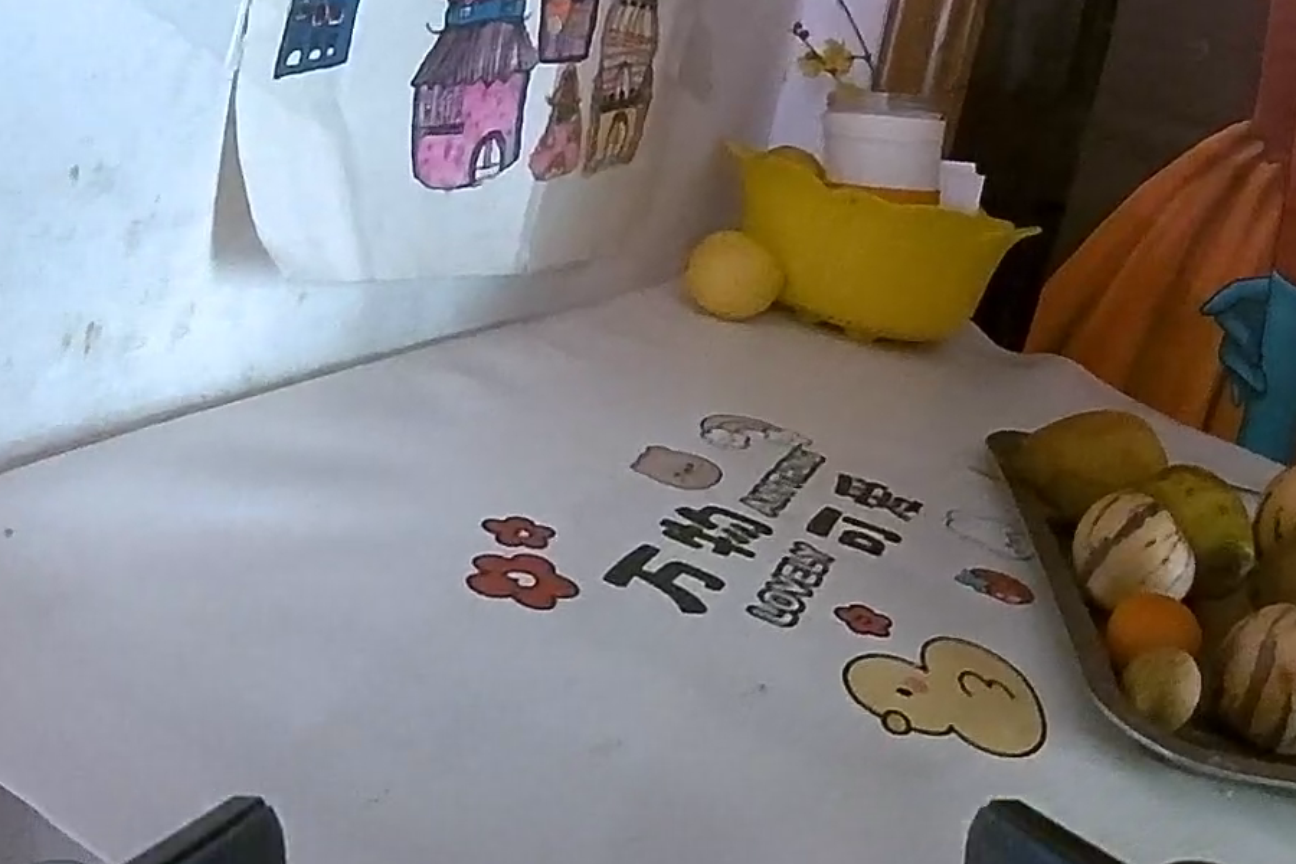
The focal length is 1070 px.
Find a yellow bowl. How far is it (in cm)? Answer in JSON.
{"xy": [869, 258], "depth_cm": 65.0}
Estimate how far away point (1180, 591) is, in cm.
35.7
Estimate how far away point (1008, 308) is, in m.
1.01
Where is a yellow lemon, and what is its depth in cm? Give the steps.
Pixel: (735, 272)
Edge pixels: (695, 248), (768, 308)
Apparent span = √((768 - 695)² + (308 - 248)²) = 94 px
Real span ≈ 6.0 cm
Depth = focal length × real span / apparent span = 1070 × 6.0 / 94 = 68.3 cm
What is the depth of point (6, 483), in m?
0.27
